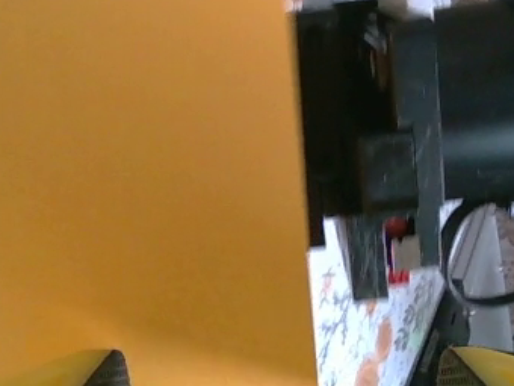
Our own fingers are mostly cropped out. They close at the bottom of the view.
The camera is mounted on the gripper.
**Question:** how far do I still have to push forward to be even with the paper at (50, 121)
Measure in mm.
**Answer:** Roughly 21 millimeters ahead of the tips.

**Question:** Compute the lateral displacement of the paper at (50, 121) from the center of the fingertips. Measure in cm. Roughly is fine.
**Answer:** For the paper at (50, 121): 4 centimeters left.

